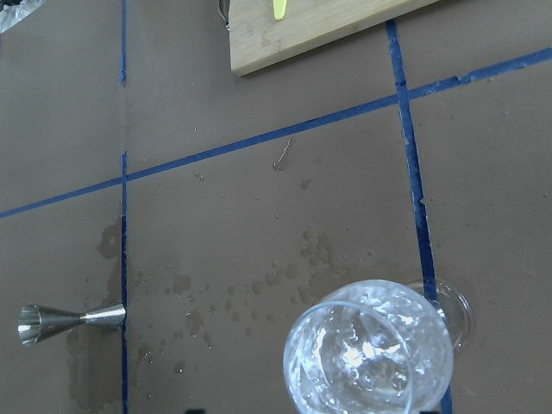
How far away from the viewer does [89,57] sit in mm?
666

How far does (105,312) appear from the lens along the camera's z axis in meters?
0.530

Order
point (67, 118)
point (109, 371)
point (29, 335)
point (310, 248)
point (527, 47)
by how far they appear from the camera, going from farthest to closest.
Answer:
1. point (67, 118)
2. point (109, 371)
3. point (29, 335)
4. point (310, 248)
5. point (527, 47)

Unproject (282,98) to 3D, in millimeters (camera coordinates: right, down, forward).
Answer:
(6, -122, 454)

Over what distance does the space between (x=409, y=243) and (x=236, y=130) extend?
0.795 ft

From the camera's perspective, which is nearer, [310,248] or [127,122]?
[310,248]

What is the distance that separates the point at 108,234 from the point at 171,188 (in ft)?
0.446

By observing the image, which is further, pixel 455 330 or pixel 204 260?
pixel 204 260

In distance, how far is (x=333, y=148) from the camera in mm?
413

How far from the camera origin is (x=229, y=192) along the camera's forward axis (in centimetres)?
47.6

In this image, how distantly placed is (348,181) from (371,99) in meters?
0.085

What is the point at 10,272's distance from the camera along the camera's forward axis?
708 mm

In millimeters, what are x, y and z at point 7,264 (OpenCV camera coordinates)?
(-488, 106, 719)

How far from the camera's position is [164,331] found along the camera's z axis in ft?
1.641

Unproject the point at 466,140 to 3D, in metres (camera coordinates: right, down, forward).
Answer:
(0.165, -0.057, 0.349)

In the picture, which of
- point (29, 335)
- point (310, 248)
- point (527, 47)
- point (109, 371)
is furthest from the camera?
point (109, 371)

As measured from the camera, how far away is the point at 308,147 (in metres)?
0.429

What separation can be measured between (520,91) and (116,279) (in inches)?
20.69

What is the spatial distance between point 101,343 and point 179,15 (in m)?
0.475

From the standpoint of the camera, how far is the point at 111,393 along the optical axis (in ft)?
1.755

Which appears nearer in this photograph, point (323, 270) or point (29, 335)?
point (323, 270)

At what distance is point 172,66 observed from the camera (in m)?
0.557

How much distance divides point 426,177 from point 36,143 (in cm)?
67.6
